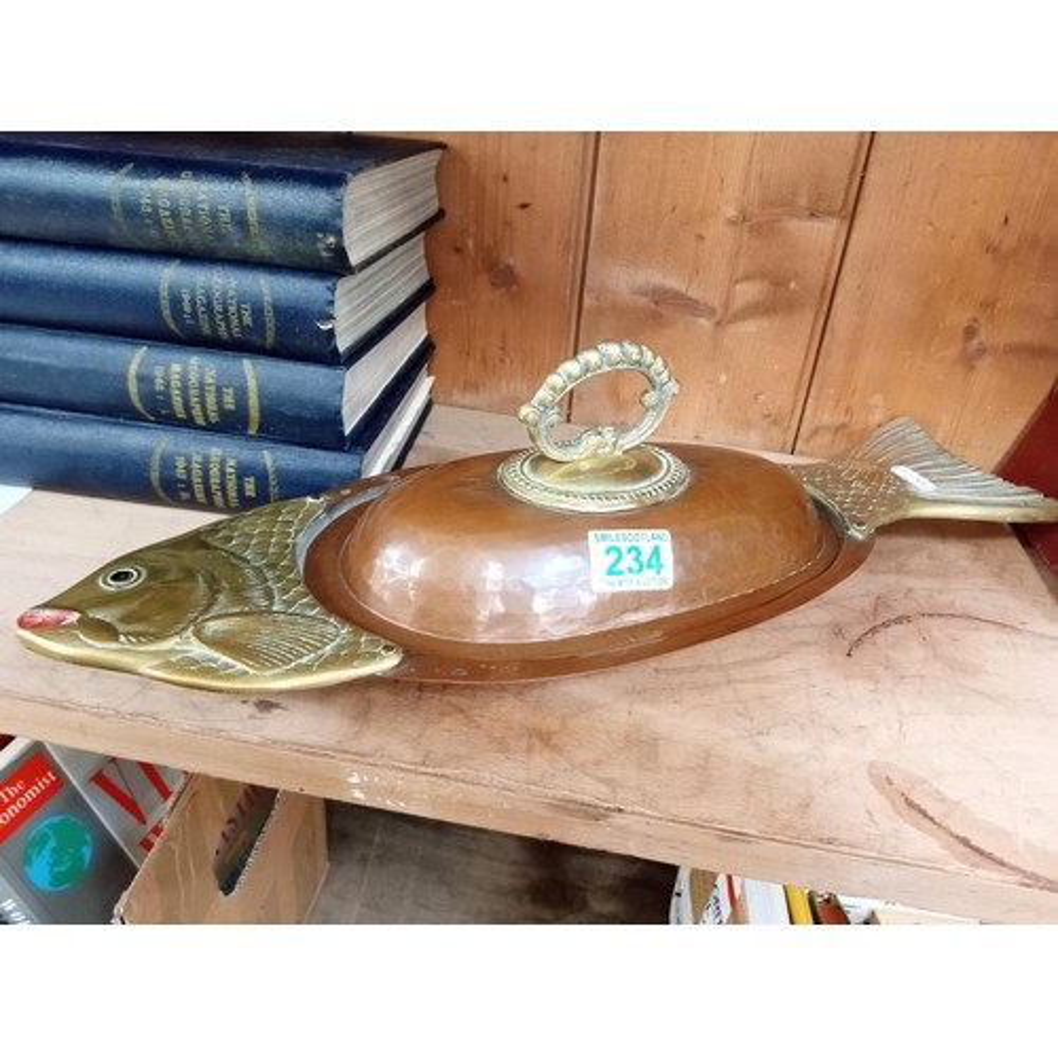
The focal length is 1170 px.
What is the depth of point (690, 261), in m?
0.787
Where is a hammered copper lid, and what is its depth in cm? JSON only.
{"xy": [572, 546], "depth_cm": 57.6}
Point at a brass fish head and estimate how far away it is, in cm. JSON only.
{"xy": [212, 610], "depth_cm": 55.7}
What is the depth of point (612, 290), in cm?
80.8
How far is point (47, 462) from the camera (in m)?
0.726
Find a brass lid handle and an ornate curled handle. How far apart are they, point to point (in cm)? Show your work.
Brass lid handle: at (599, 447), depth ≈ 61.0 cm
Ornate curled handle: at (599, 434), depth ≈ 60.6 cm
Gap across the image ≈ 0.6 cm
Depth gap = 61.0 - 60.6 = 0.4 cm
Distance = √(gap across the image² + depth gap²) = √(0.6² + 0.4²) = 0.7 cm
